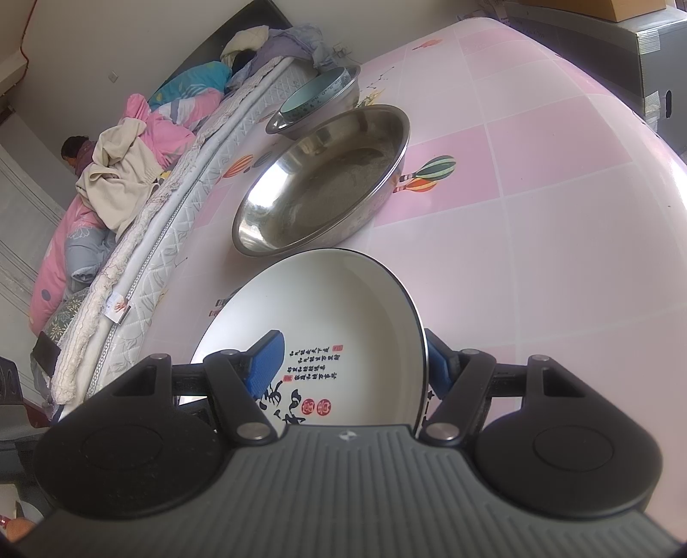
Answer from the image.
I'm trying to figure out if the spot at pixel column 221, row 382 or the nested bowls at pixel column 317, row 99 is closer to the camera. Which?
=> spot at pixel column 221, row 382
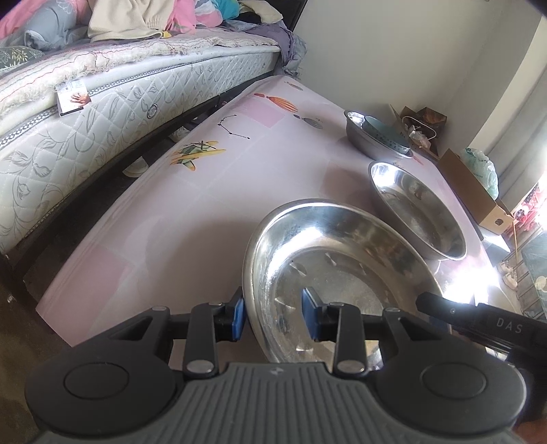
I'm trying to figure out if the bed at pixel column 103, row 92 or the spot at pixel column 442, row 273 is closer to the camera. Which?
=> spot at pixel column 442, row 273
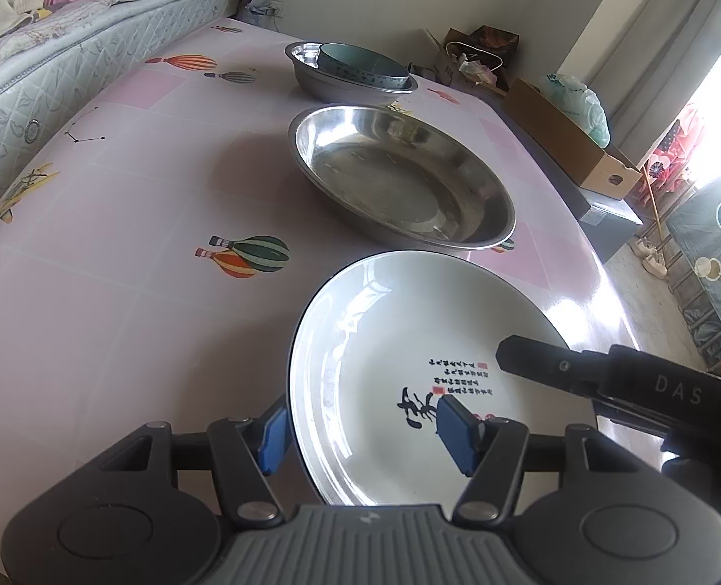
I'm trying to figure out if the table at pixel column 114, row 300 or the smaller steel basin at pixel column 315, row 82 is closer to the camera. Which?
=> table
